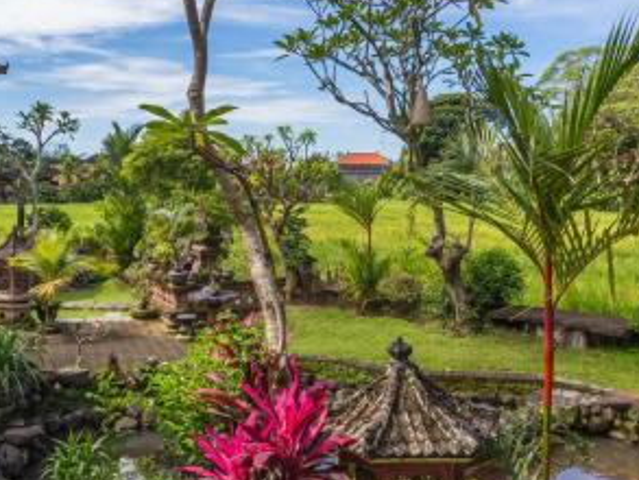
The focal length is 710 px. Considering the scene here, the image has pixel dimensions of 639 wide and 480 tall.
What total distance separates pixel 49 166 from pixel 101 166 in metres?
10.8

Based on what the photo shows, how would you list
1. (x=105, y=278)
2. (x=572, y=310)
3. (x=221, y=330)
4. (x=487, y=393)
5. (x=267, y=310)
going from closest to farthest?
(x=267, y=310) → (x=221, y=330) → (x=487, y=393) → (x=572, y=310) → (x=105, y=278)

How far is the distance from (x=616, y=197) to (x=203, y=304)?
367 inches

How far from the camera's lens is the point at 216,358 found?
5.42 meters

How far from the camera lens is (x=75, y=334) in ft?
43.2

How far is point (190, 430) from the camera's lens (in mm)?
5000

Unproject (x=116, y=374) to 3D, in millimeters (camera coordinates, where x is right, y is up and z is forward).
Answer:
(-2765, -1806, 9515)

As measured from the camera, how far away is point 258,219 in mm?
4195

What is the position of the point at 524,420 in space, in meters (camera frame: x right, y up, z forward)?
(1.48, -1.31, 5.39)

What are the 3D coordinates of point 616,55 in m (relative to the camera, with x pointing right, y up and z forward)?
(1.54, 0.97, 3.76)

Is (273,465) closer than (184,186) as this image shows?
Yes

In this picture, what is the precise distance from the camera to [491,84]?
390 cm

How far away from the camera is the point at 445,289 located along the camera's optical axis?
13441 mm

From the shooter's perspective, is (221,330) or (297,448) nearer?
(297,448)

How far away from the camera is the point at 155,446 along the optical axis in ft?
26.2

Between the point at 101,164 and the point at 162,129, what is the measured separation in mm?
31548

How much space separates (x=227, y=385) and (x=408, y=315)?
10.1m

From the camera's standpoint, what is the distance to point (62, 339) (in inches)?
509

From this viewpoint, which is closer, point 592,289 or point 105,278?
point 592,289

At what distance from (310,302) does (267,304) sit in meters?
11.5

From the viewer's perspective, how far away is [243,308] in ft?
48.1

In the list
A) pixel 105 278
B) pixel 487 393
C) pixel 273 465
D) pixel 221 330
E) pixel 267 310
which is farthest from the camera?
pixel 105 278

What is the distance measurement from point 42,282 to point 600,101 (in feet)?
42.6
